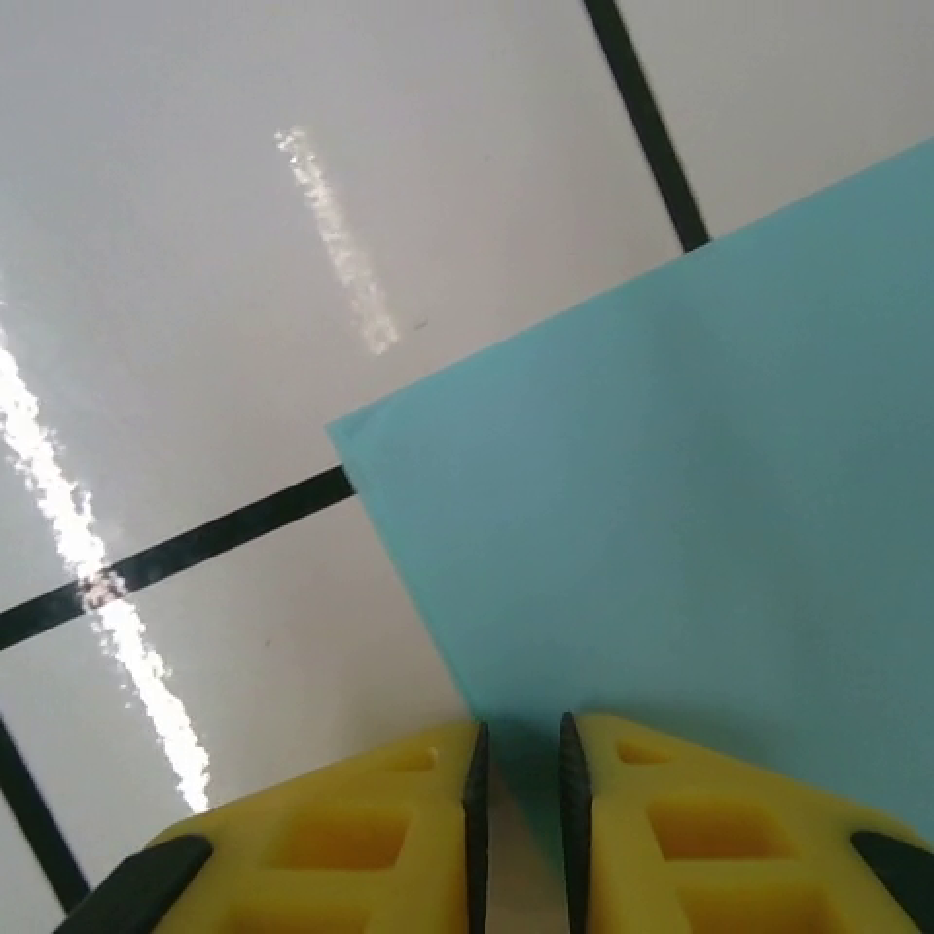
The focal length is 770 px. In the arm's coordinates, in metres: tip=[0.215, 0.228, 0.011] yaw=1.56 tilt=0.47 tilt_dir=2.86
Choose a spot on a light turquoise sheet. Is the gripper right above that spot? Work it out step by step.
Light turquoise sheet: pixel (789, 504)
Going straight down, the gripper lands at: (527, 752)
Error right in the picture ~ 0.034 m
Error up in the picture ~ 0.030 m
Picture right, in the arm's axes = (cos(yaw), sin(yaw)) = (cos(1.56), sin(1.56)) = (0.011, 1.000)
Picture up, in the arm's axes = (-sin(yaw), cos(yaw)) = (-1.000, 0.011)
Move = error right * picture right + error up * picture up = 0.034 * (0.011, 1.000) + 0.030 * (-1.000, 0.011) = (-0.030, 0.034) m
Goal = tip + move = (0.215, 0.228) + (-0.030, 0.034) = (0.185, 0.262) m
Length of the move = sqrt((-0.030)**2 + 0.034**2) = 0.045 m
Lined up (within 0.02 m)? 0.045 >= 0.02, so no
